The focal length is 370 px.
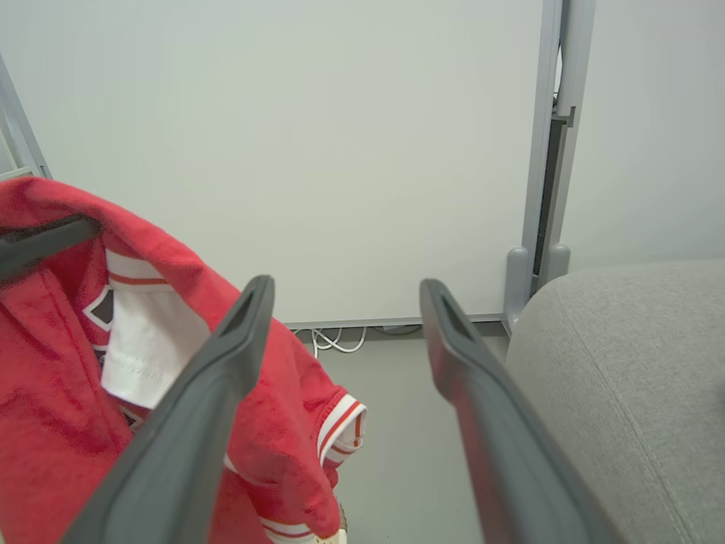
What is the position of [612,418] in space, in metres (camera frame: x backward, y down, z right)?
(-0.297, 0.117, 0.201)

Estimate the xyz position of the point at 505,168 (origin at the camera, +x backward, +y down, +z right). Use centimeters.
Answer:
(-68.3, -19.1, 26.2)

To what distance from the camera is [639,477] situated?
25.6 cm

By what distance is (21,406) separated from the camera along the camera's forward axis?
131mm

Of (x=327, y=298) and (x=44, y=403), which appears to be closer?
(x=44, y=403)

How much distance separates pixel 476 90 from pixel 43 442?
0.691 meters

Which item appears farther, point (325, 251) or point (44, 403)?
point (325, 251)

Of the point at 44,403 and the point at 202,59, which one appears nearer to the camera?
the point at 44,403

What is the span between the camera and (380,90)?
2.064 ft

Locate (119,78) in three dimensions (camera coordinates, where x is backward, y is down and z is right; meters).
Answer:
(-0.639, -0.354, -0.443)

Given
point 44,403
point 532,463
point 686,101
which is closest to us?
point 532,463

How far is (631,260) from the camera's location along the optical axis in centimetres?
75.6

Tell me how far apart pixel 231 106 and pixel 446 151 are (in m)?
0.399

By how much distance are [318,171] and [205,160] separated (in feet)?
0.733

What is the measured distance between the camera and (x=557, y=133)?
25.58 inches

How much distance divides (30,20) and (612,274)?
1008 mm

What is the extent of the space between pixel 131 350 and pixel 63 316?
29mm

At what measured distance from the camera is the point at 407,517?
1.817 ft

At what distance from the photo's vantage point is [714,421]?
0.255 m

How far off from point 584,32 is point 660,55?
0.128 meters

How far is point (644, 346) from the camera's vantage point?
33.0 centimetres

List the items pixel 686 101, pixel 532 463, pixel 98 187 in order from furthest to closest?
pixel 98 187 → pixel 686 101 → pixel 532 463

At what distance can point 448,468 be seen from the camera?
2.025 feet
